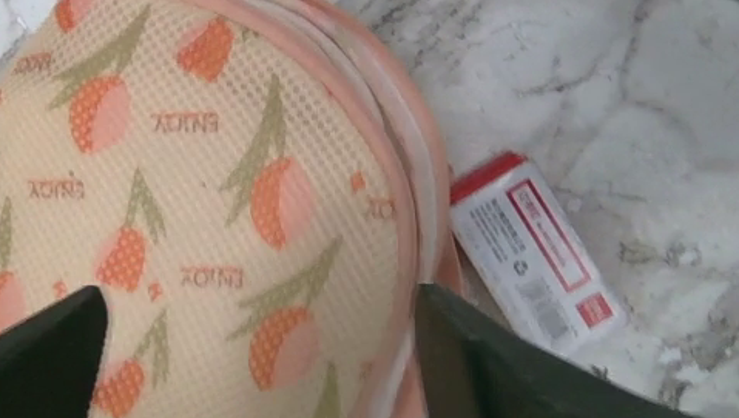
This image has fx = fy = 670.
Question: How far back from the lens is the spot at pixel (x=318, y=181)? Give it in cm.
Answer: 21.0 cm

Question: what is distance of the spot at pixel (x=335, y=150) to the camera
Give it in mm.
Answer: 209 mm

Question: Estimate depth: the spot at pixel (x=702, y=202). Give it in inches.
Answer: 10.3 in

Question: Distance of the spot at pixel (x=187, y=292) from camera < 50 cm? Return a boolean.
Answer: true

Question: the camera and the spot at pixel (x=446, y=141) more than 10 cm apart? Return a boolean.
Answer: true

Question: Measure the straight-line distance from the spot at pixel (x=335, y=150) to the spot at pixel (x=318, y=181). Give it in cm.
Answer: 1.1 cm

